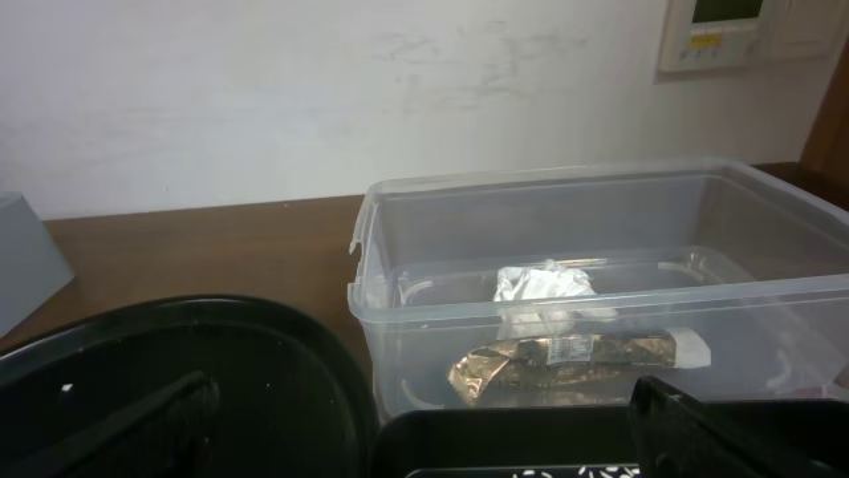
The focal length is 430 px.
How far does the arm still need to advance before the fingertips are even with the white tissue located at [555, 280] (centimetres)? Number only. 21.8
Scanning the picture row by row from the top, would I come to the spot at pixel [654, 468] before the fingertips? no
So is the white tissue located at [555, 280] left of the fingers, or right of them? right
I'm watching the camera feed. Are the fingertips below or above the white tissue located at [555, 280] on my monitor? below
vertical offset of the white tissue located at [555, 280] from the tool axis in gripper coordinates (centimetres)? down by 9.7
